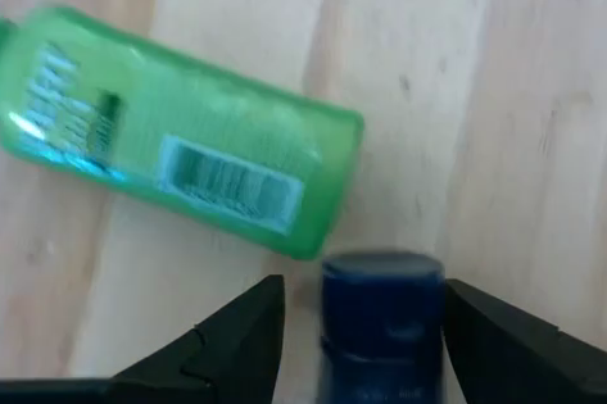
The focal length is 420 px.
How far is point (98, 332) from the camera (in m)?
0.116
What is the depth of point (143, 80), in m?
0.091
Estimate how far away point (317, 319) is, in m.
0.121
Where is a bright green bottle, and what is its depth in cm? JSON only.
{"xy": [109, 108], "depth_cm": 9.1}
